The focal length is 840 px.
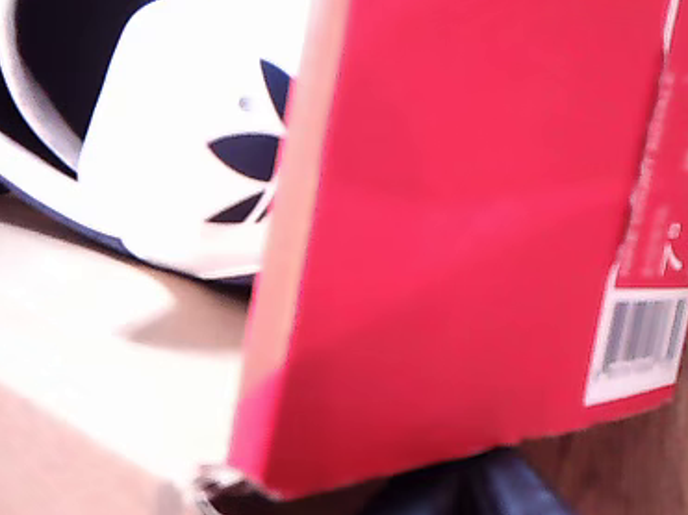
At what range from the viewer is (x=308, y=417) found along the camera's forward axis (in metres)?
0.089

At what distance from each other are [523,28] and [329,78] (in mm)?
29

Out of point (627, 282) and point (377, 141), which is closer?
point (377, 141)

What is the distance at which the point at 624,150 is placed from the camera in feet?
0.395

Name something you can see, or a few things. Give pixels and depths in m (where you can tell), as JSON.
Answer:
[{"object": "box", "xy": [481, 138], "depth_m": 0.098}, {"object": "shoe", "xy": [145, 63]}]

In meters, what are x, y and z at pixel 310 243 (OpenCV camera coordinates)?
(-0.003, -0.001, 0.084)

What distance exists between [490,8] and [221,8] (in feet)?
0.219

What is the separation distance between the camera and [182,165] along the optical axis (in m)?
0.154

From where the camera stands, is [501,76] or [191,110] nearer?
[501,76]

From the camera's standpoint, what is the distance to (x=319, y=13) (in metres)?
0.082

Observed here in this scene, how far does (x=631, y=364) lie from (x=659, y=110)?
1.71 inches

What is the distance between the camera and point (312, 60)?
0.083m

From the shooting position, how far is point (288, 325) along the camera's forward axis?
3.34 inches

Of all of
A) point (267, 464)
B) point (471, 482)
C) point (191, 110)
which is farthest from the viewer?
point (191, 110)

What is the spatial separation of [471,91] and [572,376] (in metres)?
0.052

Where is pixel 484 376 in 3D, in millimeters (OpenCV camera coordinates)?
(18, 16, 109)

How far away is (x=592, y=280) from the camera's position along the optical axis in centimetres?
12.3

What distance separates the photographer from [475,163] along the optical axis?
0.321ft
